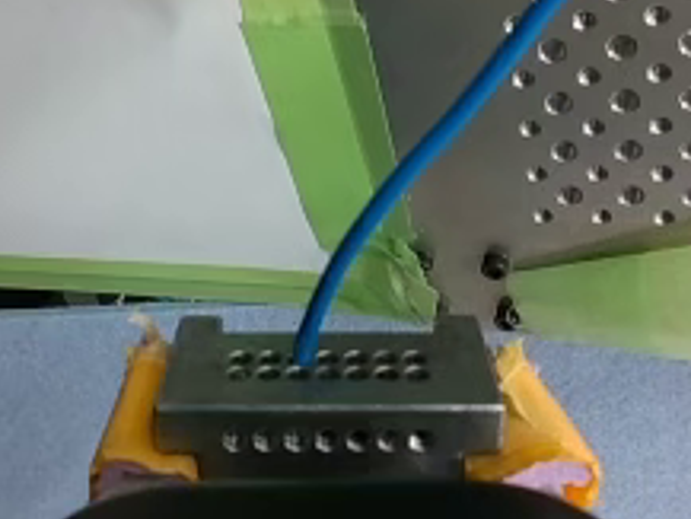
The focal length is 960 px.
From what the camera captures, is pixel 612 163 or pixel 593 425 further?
pixel 593 425

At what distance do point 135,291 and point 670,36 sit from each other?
0.28 metres

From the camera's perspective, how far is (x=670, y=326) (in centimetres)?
35.2

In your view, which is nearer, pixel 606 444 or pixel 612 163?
pixel 612 163

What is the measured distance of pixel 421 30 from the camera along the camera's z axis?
30.7 centimetres

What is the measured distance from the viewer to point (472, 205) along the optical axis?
0.36 metres

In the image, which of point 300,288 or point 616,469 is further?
point 616,469

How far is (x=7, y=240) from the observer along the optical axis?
47.0 centimetres

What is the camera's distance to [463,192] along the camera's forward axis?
35.4 centimetres

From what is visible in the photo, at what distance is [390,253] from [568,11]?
13.1cm

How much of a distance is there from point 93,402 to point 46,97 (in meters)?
0.18

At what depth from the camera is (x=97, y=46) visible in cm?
35.4

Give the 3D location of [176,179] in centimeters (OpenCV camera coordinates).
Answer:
(-7.0, -3.3, 39.7)

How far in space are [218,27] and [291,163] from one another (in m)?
0.06

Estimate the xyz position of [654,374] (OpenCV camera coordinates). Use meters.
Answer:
(0.138, 0.051, 0.438)

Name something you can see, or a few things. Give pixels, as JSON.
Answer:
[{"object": "blue cable", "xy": [437, 135]}]

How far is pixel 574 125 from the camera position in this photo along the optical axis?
0.32m

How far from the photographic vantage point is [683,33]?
0.28 meters
